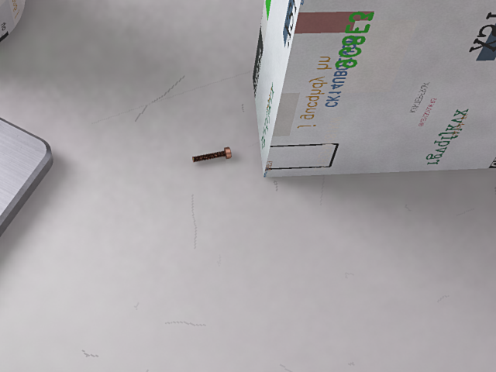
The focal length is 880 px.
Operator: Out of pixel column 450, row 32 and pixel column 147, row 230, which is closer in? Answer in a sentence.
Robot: That would be pixel column 450, row 32.
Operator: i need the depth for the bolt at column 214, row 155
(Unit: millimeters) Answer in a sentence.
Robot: Its depth is about 424 millimeters.
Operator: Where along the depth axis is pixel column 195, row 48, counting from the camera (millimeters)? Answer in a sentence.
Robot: Pixel column 195, row 48 sits about 456 millimeters away.
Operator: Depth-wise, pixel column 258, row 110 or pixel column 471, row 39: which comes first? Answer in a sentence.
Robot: That would be pixel column 471, row 39.
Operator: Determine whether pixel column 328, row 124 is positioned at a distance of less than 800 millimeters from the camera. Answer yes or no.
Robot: Yes.
